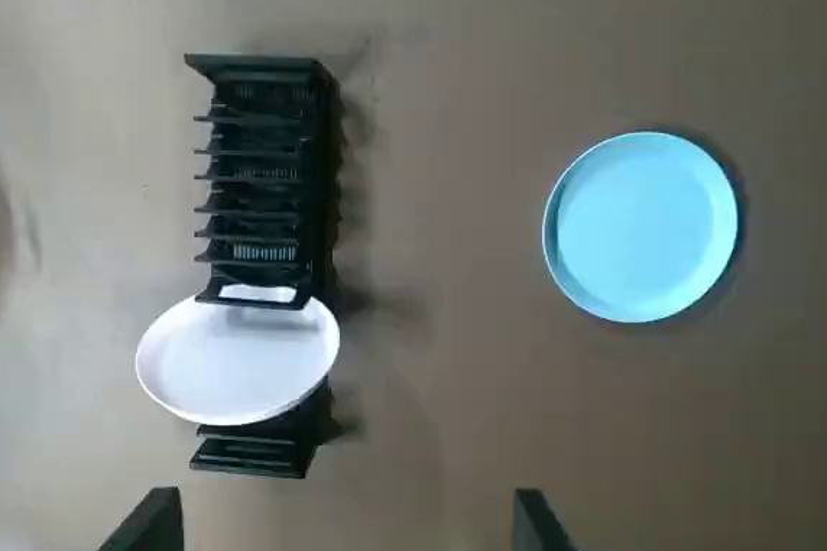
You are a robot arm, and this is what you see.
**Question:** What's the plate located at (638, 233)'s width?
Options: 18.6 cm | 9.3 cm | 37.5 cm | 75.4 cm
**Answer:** 18.6 cm

